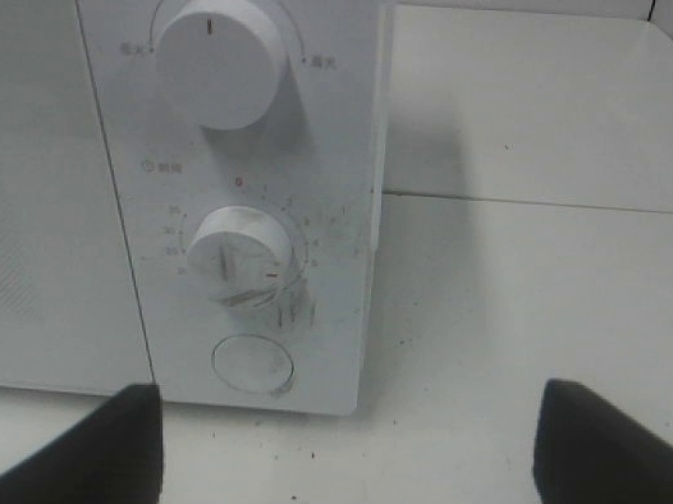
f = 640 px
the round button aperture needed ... 3.7 cm
